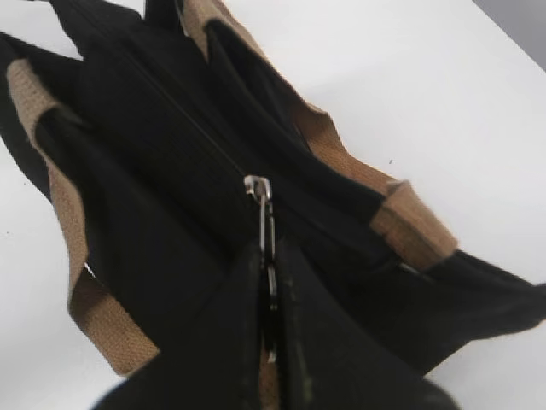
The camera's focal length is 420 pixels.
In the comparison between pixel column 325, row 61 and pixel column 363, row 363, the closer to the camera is pixel column 363, row 363.
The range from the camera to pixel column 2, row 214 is 359mm.
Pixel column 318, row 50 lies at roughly 401mm from the camera.
